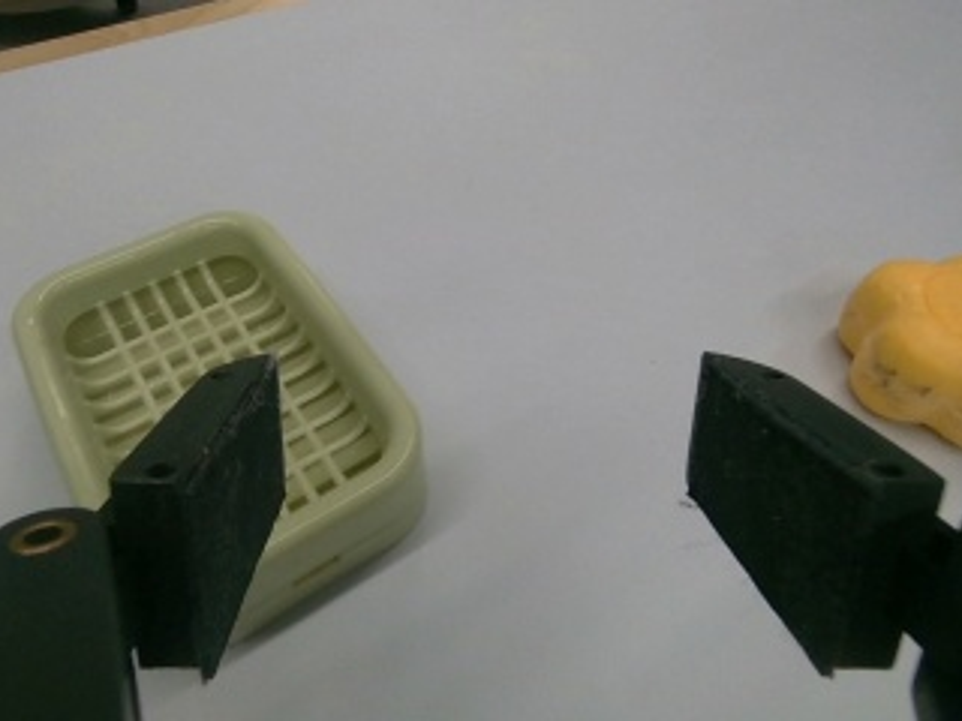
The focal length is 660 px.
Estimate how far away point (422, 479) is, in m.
0.176
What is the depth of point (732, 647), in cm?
16.8
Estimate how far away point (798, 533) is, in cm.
7.7
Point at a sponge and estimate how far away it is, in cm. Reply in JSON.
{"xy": [954, 352], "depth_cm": 18.6}
